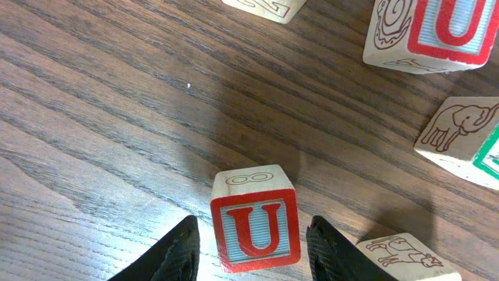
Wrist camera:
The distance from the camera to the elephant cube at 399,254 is 114 mm.
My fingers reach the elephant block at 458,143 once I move 83 mm to the right, 27 mm up and 19 mm forward.
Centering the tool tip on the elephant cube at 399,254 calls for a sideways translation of 68 mm to the right.
